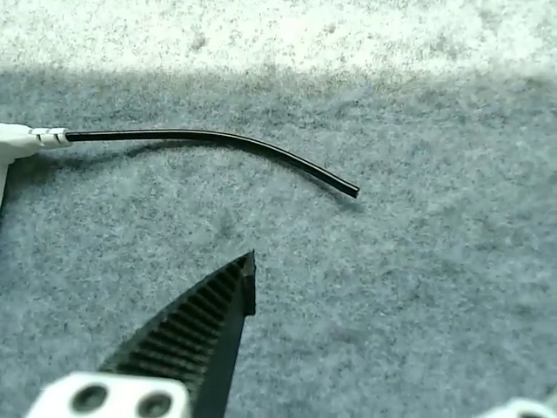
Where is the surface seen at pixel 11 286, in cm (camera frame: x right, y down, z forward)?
(-11.6, 3.3, 17.1)

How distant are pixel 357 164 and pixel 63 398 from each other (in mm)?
124

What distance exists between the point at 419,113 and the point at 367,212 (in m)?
0.046

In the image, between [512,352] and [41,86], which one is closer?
[512,352]

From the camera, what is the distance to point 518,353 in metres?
0.136

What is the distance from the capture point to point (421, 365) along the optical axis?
140 millimetres

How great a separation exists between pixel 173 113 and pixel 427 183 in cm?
11.3

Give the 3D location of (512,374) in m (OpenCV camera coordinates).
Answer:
(0.080, 0.057, 0.135)

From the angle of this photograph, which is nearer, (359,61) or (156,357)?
(156,357)

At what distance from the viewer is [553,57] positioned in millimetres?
155

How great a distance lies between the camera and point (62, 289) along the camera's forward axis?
16.7 cm

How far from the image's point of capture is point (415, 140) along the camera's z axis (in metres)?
0.157

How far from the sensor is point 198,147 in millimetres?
171

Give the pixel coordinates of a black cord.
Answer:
(218, 138)

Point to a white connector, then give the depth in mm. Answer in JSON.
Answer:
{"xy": [17, 142], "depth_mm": 165}

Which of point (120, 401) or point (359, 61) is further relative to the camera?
point (359, 61)

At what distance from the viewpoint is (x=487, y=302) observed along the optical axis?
14.0 centimetres

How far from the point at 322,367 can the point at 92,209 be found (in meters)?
0.117

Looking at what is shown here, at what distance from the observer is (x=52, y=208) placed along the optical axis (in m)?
0.176
